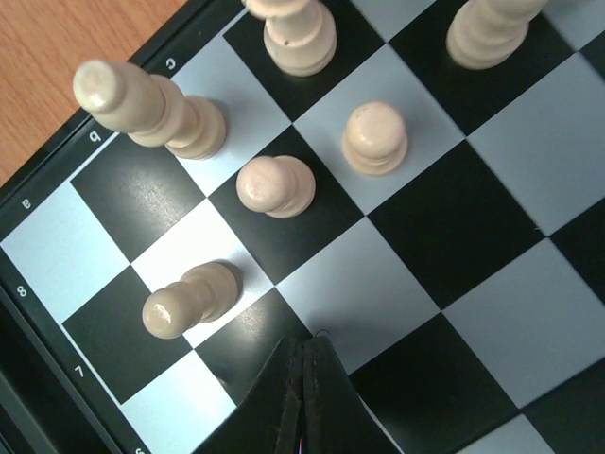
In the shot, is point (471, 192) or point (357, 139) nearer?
point (357, 139)

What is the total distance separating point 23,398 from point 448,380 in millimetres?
156

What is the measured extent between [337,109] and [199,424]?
99 millimetres

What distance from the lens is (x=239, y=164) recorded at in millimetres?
103

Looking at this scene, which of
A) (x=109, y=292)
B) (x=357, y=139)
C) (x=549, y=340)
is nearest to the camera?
(x=357, y=139)

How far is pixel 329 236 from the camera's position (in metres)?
0.100

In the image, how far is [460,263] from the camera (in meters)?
0.095

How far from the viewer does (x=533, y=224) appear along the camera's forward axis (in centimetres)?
9.1

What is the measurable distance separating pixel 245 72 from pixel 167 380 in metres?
0.093

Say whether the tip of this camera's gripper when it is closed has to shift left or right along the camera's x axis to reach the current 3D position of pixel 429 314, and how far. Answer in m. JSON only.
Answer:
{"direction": "right", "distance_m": 0.032}

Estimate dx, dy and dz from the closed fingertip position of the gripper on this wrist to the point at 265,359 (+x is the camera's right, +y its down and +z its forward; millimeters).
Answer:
(-12, 4, 10)

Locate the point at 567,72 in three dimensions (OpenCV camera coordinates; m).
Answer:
(0.064, -0.037, 0.088)

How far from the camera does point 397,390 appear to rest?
0.099 m

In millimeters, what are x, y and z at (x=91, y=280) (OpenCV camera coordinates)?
(-65, 17, 113)

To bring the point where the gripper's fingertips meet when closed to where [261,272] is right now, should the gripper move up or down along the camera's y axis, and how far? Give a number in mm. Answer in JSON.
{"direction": "up", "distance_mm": 21}

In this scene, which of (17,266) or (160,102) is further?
(17,266)

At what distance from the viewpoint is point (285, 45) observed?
8.5 cm

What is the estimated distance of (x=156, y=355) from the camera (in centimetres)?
11.1

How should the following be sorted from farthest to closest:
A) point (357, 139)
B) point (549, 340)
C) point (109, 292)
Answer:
point (109, 292) → point (549, 340) → point (357, 139)

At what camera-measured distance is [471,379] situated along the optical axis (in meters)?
0.096

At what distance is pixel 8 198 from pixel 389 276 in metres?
0.119

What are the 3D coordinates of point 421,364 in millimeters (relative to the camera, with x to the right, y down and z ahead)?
(31, 37, 98)

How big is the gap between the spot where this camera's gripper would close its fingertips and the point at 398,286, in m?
0.030

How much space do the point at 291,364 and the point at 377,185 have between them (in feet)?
0.164

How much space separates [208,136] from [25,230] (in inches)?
2.78

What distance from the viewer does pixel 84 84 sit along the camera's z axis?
0.207 feet

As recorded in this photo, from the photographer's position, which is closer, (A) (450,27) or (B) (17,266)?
(A) (450,27)
